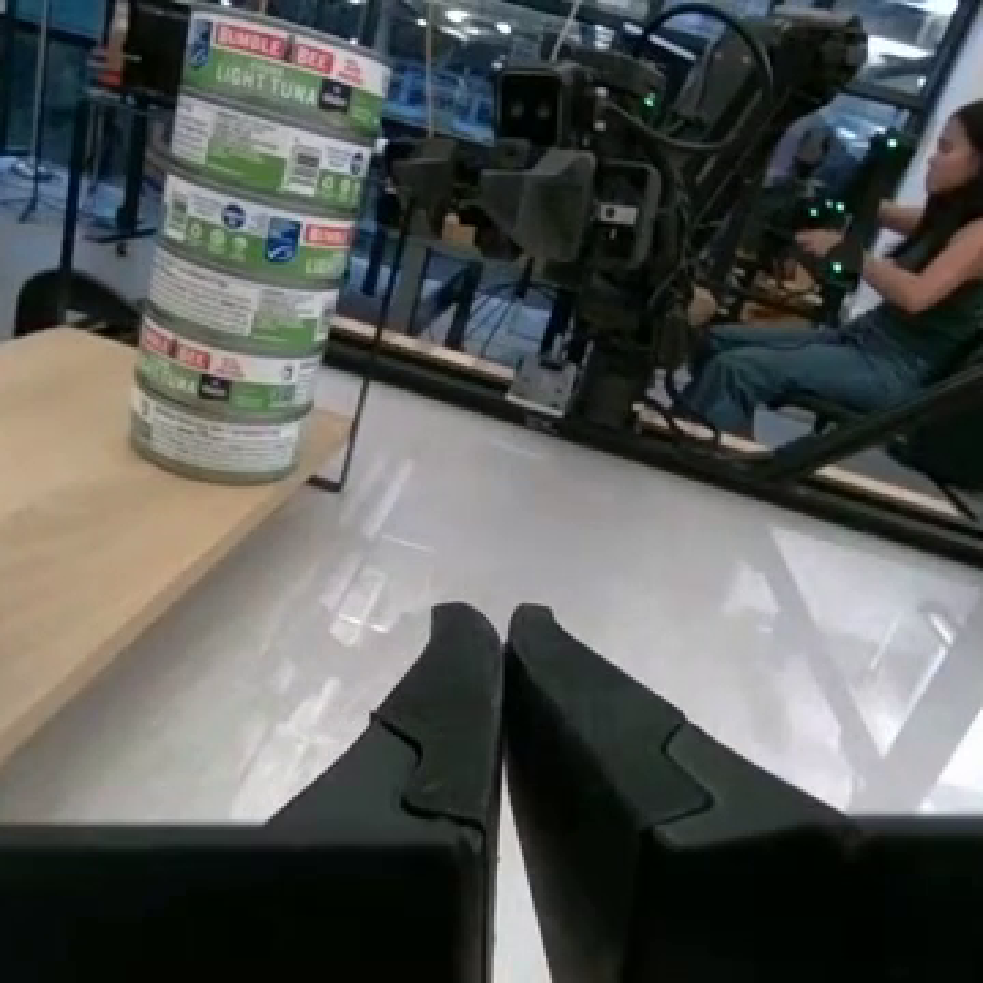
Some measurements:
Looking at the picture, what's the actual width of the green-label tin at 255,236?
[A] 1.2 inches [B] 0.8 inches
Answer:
A
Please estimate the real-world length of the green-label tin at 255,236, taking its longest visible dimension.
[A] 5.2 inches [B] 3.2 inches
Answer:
B
